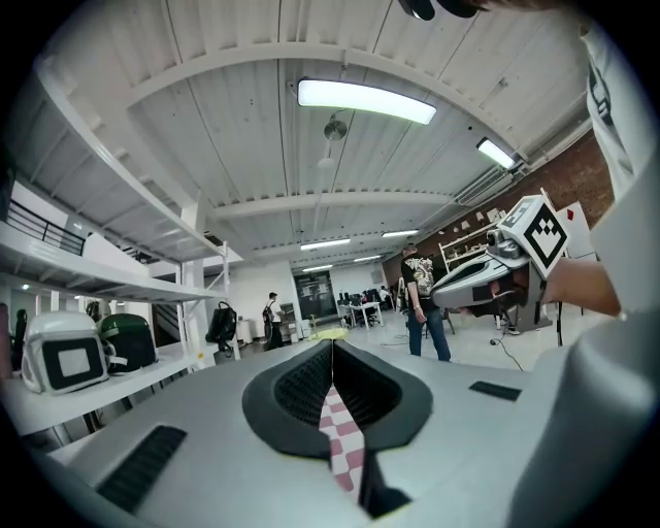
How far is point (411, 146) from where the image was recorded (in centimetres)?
171.4

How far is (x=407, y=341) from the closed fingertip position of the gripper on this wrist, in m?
3.36

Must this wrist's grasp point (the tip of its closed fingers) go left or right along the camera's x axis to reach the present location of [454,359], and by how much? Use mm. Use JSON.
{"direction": "right", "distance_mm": 1653}

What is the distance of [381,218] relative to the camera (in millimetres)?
3728

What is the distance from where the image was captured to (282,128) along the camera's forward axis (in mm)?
1245

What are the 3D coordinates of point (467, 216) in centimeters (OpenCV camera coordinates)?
(377.8, -128.4, 336.7)

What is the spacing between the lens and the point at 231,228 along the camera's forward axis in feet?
9.04

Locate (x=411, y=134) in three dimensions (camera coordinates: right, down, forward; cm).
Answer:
(103.7, -163.3, 151.0)

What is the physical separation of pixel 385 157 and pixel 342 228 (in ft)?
7.16

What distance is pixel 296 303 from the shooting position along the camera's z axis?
16.345 feet

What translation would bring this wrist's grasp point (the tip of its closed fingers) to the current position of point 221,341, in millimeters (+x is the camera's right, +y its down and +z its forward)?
(-881, 583, 903)

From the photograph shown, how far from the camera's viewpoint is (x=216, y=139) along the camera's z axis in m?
1.11

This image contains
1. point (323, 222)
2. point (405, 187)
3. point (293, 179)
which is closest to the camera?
point (293, 179)

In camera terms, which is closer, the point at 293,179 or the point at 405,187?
the point at 293,179

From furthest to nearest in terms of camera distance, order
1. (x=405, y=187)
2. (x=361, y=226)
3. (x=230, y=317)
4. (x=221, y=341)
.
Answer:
(x=361, y=226) → (x=405, y=187) → (x=230, y=317) → (x=221, y=341)

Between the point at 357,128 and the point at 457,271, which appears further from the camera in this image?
the point at 357,128

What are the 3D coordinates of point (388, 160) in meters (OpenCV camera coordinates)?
(0.844, -1.497, 1.957)

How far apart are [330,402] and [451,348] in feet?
7.84

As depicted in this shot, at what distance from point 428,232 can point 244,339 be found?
22.219ft

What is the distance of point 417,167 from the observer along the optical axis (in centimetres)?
214.2

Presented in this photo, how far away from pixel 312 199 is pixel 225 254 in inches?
61.37

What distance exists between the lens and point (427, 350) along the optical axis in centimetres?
210.2

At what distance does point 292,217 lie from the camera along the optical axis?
2.96 m

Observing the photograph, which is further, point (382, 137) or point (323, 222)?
point (323, 222)

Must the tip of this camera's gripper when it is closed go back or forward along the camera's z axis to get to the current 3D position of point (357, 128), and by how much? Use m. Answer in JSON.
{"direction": "forward", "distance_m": 1.303}

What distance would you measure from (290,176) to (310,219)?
1.26 meters

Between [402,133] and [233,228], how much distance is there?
3268mm
